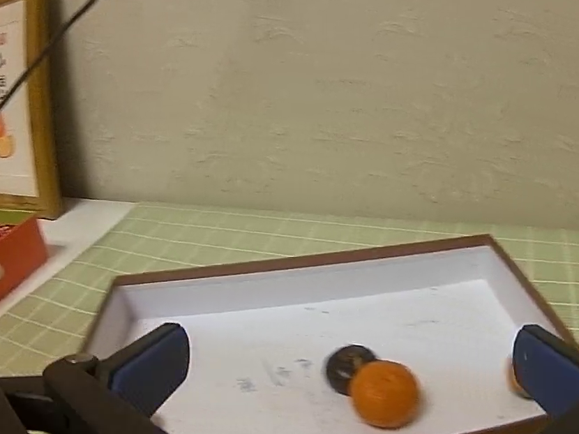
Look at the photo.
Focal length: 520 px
Input: How wide is the smaller orange fruit at (384,389) from the gripper's point of view (centimeters)? Digits only.
Output: 4.1
